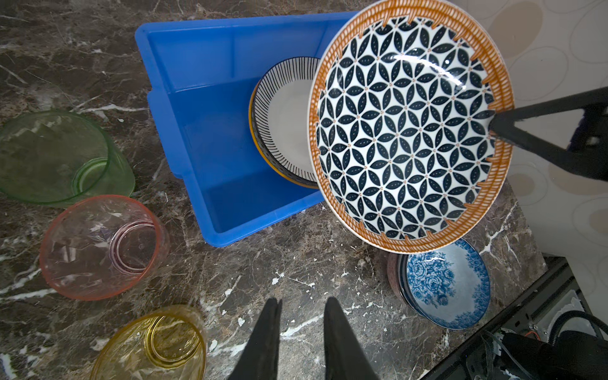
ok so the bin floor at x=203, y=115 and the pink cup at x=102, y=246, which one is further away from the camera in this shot bin floor
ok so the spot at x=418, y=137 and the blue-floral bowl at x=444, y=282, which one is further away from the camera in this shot blue-floral bowl at x=444, y=282
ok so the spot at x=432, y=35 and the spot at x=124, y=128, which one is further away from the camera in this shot spot at x=124, y=128
